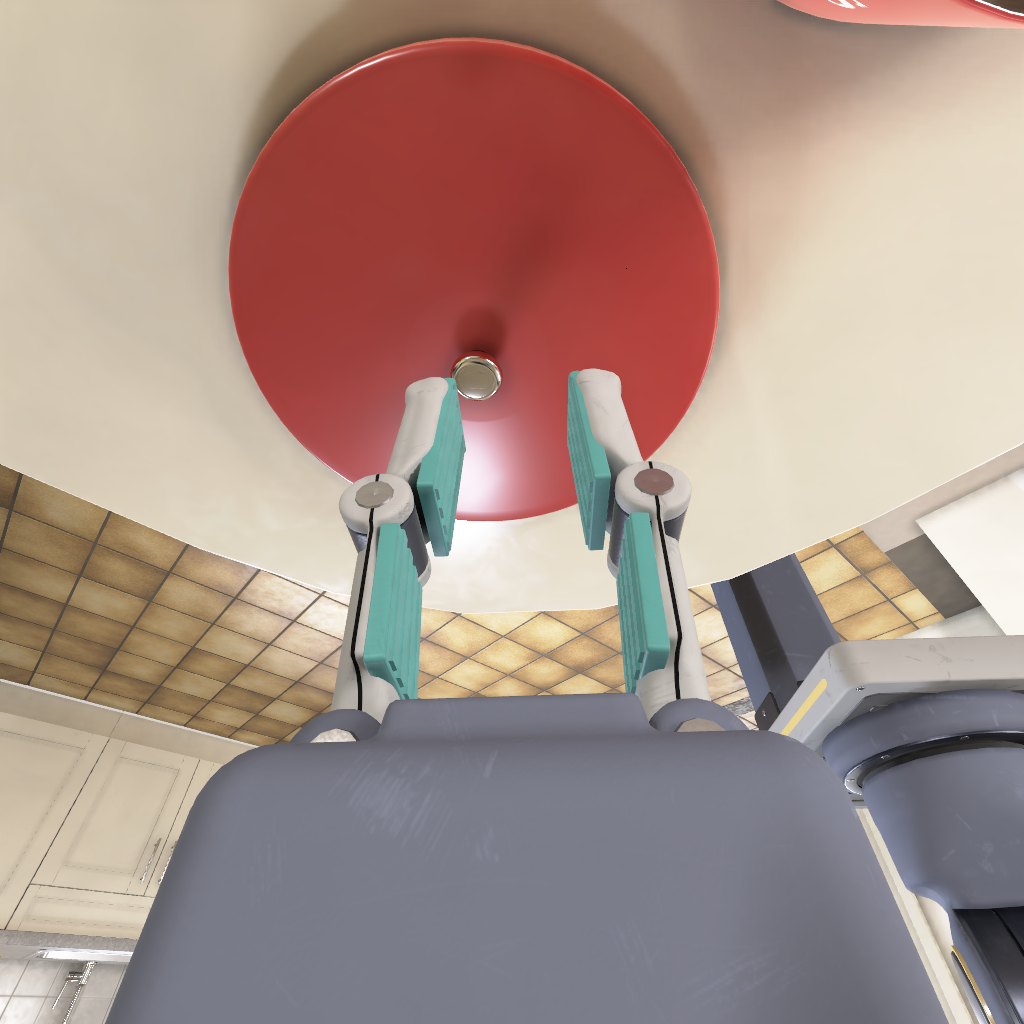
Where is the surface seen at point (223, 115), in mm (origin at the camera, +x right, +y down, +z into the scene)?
(-97, -134, 172)

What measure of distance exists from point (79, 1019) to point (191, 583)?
2.214 metres

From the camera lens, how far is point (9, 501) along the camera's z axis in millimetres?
1553

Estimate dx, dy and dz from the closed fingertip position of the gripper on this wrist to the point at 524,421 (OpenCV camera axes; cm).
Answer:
(0.5, -2.4, 10.2)

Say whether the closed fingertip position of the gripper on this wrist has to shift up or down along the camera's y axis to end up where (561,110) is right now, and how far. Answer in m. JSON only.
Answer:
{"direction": "up", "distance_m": 0.106}

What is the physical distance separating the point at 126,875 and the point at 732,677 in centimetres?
282.6

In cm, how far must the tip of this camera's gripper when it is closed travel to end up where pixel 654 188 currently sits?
10.9

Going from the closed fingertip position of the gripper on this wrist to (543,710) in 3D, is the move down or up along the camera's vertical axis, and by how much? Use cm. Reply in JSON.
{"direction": "down", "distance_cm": 4.3}

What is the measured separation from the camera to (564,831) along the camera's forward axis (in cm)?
4.8

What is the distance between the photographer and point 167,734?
104.08 inches

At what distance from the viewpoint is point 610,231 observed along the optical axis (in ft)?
0.595

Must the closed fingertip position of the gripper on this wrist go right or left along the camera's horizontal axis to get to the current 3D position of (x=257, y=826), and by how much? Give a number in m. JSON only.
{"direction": "left", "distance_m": 0.026}

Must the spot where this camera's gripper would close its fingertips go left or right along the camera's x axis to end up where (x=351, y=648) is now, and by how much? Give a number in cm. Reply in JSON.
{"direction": "left", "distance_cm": 2.6}

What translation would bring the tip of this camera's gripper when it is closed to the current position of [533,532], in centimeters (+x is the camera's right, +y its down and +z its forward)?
(1.3, 3.1, 18.1)

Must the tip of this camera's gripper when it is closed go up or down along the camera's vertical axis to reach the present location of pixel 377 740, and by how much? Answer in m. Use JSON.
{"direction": "down", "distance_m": 0.045}

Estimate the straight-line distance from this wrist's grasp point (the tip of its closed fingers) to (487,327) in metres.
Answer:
0.090

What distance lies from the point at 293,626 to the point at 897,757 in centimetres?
207.2

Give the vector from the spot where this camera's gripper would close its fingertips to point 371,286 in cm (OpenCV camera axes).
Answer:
(-5.4, -6.7, 5.9)

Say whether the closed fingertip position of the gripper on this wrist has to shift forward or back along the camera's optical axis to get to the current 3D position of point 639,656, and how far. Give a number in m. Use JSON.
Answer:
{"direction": "back", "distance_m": 0.056}

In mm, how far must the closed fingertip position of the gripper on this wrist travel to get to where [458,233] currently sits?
95
